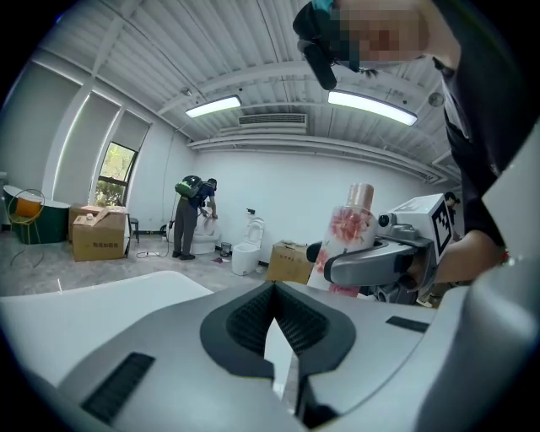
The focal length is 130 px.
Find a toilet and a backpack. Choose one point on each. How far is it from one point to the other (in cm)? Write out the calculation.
Toilet: pixel (246, 252), depth ≈ 194.8 cm
Backpack: pixel (188, 188), depth ≈ 168.9 cm
Offset across the image ≈ 130.6 cm
Depth offset = 194.8 - 168.9 = 25.9 cm
Total distance = √(offset across the image² + depth offset²) = √(130.6² + 25.9²) = 133.1 cm
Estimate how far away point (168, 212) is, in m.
2.874
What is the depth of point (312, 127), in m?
2.156
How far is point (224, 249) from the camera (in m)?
2.613
